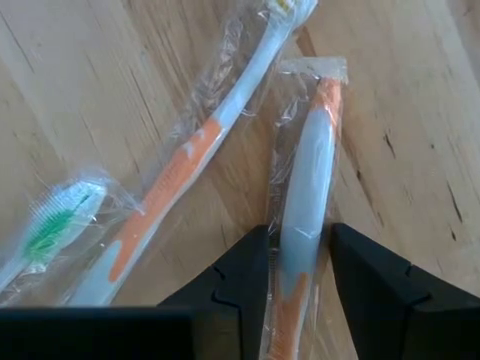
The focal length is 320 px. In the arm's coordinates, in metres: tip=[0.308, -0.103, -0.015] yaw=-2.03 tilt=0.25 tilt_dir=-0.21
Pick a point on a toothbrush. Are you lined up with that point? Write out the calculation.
Toothbrush: at (311, 176)
Going straight down, the gripper lands at: (305, 234)
Error right in the picture ≈ 0.001 m
Error up in the picture ≈ 0.022 m
Picture right, in the arm's axes = (cos(yaw), sin(yaw)) = (cos(-2.03), sin(-2.03)) = (-0.443, -0.896)
Picture up, in the arm's axes = (-sin(yaw), cos(yaw)) = (0.896, -0.443)
Move = error right · picture right + error up · picture up = 0.001 · (-0.443, -0.896) + 0.022 · (0.896, -0.443) = (0.019, -0.011) m
New position = tip + move = (0.308, -0.103) + (0.019, -0.011) = (0.327, -0.114) m
Length of the move = √(0.019² + (-0.011)²) = 0.022 m
Lined up (within 0.02 m)? 0.022 ≥ 0.02, so no
